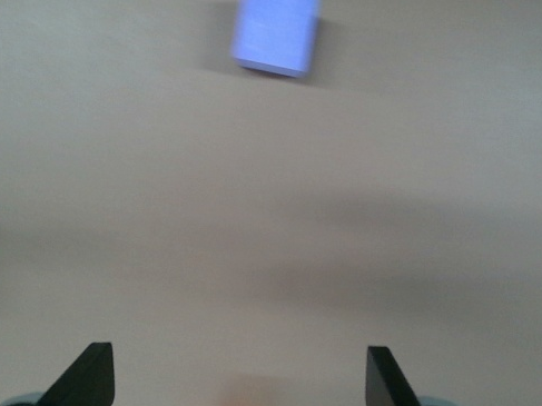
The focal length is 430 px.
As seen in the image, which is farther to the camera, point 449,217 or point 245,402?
point 245,402

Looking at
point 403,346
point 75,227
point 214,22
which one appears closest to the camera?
point 214,22

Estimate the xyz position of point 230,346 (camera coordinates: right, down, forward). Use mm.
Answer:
(-44, 157, 473)

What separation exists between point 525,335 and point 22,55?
601 mm

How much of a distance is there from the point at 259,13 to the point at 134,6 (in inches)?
5.22

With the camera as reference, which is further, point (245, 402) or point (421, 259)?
point (245, 402)

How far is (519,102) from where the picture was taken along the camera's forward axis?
426 mm

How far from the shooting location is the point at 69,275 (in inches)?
17.81

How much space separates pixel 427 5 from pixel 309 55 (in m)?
0.122

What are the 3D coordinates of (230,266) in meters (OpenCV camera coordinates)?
(-0.042, 0.066, 0.454)

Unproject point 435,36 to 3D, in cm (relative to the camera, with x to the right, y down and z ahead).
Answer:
(15.9, -16.2, 41.2)

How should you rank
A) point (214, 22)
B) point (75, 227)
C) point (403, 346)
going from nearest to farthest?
point (214, 22), point (75, 227), point (403, 346)

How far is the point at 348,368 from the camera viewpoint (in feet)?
1.579

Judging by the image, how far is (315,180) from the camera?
0.438m

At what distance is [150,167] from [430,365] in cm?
37.3

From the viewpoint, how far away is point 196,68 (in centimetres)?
41.3

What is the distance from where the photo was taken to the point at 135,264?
452mm

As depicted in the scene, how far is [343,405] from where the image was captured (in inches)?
19.30

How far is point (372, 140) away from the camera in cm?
43.1

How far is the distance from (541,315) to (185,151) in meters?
0.425

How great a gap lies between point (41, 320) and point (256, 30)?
374mm

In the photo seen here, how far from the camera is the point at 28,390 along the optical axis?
0.479 metres

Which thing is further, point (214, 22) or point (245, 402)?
point (245, 402)
